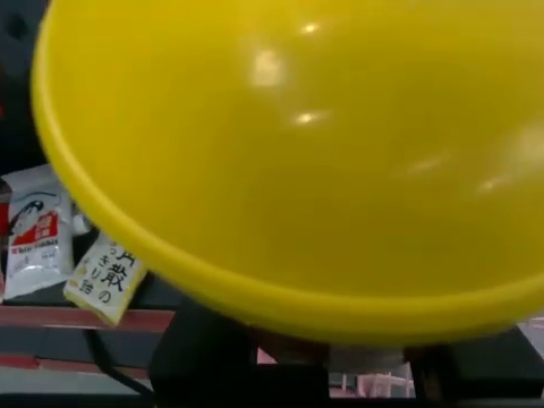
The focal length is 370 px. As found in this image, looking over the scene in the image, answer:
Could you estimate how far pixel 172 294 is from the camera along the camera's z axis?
1.700ft

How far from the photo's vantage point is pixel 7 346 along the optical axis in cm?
109.9

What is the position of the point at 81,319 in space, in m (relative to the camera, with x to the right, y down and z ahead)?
(-0.289, 0.175, 0.580)

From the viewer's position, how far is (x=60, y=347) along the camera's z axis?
1031mm

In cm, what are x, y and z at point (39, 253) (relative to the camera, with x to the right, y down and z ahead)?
(-36.4, 7.7, 60.2)

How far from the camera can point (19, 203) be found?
65.3 centimetres

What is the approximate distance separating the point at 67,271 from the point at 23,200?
166mm

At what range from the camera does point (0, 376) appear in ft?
3.825

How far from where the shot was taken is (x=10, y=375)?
1154 mm

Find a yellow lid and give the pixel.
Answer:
(364, 159)

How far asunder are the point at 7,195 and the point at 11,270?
18.8 cm

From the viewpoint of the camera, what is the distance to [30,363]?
42.50 inches

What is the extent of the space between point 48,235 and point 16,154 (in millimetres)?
269

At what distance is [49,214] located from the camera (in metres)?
0.617

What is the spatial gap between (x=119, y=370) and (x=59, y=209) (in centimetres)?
53.8
